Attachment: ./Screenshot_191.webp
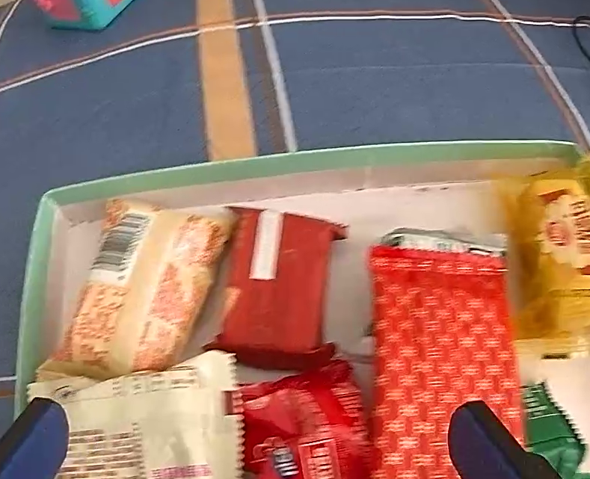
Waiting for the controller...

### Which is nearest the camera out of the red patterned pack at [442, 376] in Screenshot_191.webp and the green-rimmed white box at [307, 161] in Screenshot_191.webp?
red patterned pack

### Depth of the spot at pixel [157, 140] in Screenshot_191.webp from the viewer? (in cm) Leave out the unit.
25.8

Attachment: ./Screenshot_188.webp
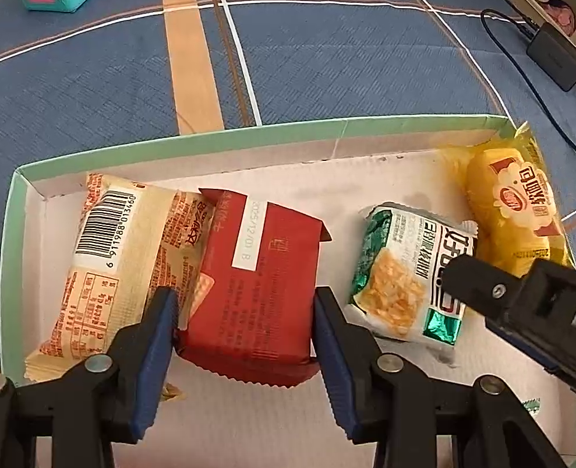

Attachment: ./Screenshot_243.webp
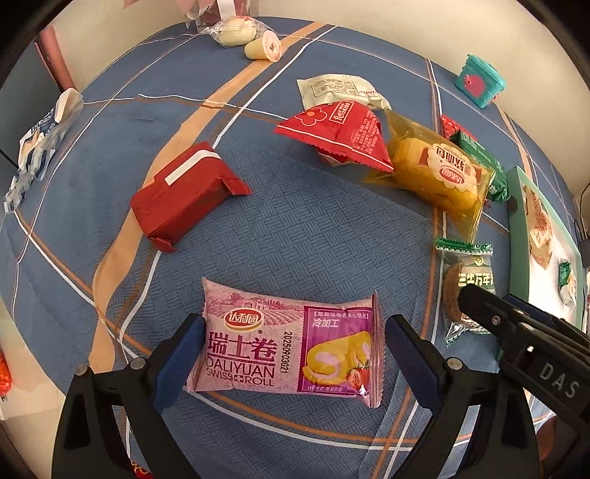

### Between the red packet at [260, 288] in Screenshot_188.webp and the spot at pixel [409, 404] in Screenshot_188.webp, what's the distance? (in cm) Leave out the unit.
5.5

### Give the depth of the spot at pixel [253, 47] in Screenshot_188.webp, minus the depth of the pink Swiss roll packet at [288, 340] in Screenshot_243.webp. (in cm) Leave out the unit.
11.7

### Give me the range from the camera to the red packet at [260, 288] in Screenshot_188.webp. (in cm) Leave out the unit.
10.5

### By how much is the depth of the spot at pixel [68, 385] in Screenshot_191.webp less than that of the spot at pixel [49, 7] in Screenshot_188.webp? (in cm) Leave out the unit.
4.9

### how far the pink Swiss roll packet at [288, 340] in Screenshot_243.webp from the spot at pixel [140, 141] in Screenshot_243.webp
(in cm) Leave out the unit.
21.4

